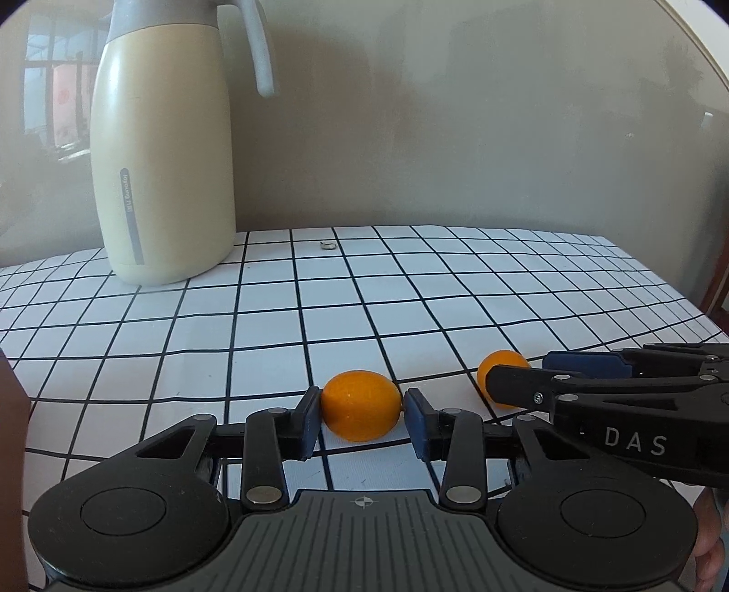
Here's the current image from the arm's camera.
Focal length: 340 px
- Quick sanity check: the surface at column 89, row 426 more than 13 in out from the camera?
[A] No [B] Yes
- [A]
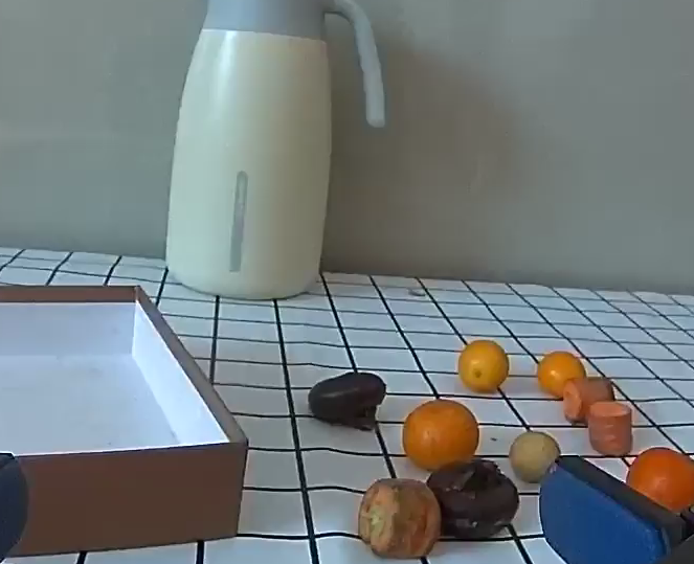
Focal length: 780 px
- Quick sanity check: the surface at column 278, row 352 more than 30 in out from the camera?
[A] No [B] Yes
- [A]
